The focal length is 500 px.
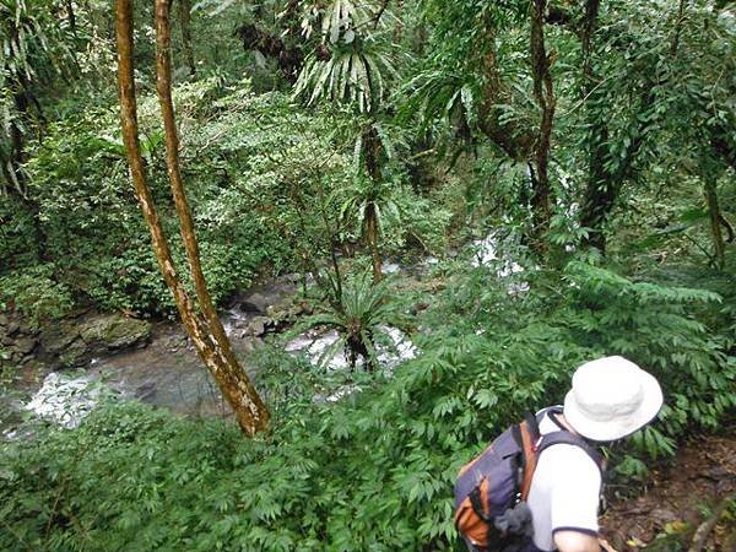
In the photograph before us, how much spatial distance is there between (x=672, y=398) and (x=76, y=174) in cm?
973

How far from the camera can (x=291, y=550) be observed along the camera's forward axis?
2.54 metres

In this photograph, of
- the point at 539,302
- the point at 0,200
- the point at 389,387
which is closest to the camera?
the point at 389,387

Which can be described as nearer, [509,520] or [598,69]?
[509,520]

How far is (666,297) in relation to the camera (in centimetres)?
288

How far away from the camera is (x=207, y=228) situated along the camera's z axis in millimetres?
10422

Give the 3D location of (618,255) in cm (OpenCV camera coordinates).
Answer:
(193, -16, 382)

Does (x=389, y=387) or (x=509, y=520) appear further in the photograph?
(x=389, y=387)

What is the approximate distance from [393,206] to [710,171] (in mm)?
3813

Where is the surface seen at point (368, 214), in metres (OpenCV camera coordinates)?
(0.01, -0.85, 6.86)

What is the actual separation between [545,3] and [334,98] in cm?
364

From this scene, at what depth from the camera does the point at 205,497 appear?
10.1 ft

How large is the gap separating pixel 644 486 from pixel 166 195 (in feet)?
35.8

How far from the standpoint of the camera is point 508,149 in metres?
4.48

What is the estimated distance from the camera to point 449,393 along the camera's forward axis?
2.90 meters

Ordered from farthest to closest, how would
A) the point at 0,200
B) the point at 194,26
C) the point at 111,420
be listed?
1. the point at 194,26
2. the point at 0,200
3. the point at 111,420

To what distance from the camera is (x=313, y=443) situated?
3117mm

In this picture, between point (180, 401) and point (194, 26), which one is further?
point (194, 26)

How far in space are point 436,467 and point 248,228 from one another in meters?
9.33

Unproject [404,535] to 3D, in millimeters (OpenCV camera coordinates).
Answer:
(178, 1273, 2441)

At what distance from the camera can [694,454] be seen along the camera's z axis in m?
2.88

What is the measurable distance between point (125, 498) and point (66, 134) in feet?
23.5

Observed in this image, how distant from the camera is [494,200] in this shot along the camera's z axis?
4777 mm
